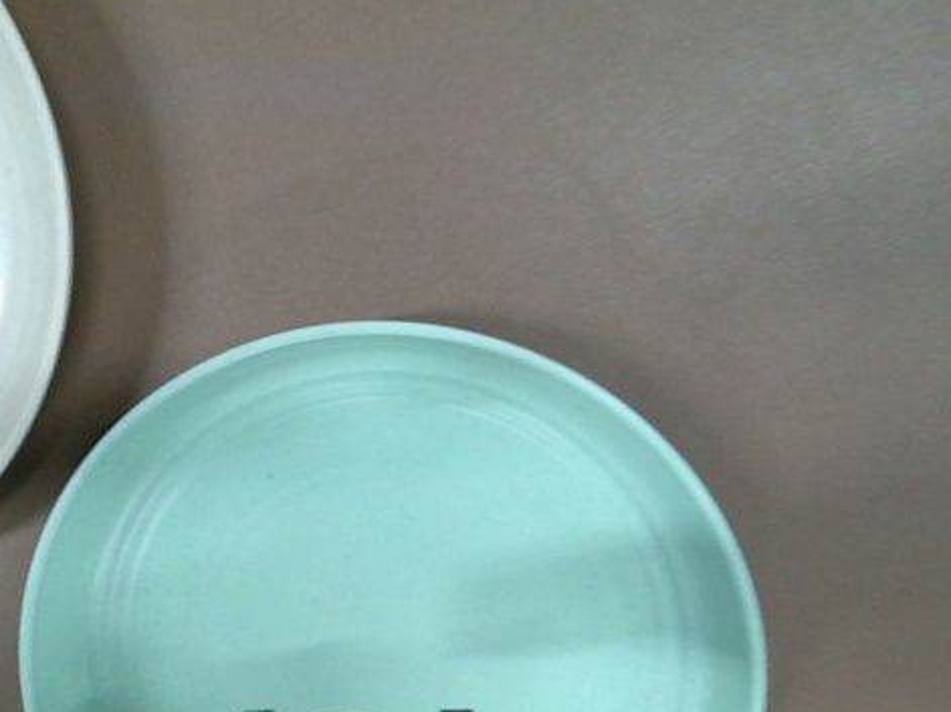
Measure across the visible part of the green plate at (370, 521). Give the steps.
True span ≈ 18.7 cm
Edge pixels: (29, 584), (749, 582)
Span in the image = √((749 − 29)² + (584 − 582)²) = 720 px
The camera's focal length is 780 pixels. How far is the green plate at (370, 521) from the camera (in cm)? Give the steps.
Distance = focal length × true span ÷ span in the image = 780 × 18.7 ÷ 720 = 20.3 cm
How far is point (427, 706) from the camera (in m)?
0.23
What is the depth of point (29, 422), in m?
0.20
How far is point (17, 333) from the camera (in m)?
0.21
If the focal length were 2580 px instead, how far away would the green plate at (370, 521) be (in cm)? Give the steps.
Distance = focal length × true span ÷ span in the image = 2580 × 18.7 ÷ 720 = 67.0 cm
